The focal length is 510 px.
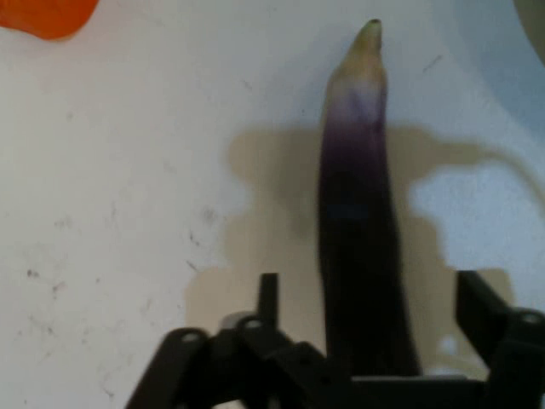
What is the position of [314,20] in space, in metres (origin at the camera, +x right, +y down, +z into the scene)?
(0.019, -0.084, 0.237)

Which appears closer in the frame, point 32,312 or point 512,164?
point 512,164

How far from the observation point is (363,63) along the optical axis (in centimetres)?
21.1

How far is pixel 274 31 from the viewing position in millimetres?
241

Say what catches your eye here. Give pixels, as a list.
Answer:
- eggplant (358,221)

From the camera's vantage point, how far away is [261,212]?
24.5 cm

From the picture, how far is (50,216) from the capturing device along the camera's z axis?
0.870 feet

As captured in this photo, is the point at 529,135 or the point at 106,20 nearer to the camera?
the point at 529,135

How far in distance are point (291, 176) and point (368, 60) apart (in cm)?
6.3

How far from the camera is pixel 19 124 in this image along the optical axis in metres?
0.267

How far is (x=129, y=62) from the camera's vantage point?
255mm

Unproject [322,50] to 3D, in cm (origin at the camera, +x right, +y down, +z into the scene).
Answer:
(2.3, -7.0, 23.7)

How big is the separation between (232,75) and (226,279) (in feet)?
0.320

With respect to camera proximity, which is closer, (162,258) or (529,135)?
(529,135)

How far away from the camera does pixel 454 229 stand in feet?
0.750

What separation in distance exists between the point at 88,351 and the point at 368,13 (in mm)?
213

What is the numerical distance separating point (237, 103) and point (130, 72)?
0.185ft

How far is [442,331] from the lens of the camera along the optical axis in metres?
0.231
